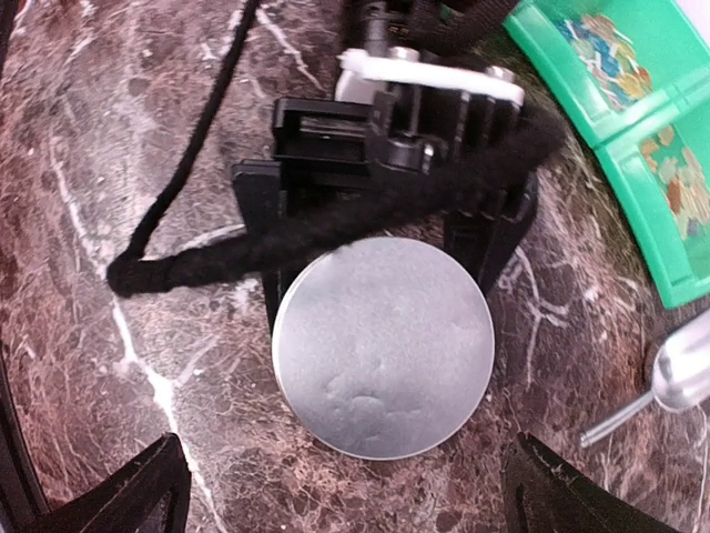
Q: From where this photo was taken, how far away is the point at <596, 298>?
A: 21.6 centimeters
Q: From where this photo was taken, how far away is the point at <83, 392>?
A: 17.3 centimeters
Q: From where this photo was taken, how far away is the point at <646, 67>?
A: 24.4 centimeters
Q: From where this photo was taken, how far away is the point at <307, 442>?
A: 18.5 centimeters
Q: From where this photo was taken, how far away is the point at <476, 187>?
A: 6.9 centimeters
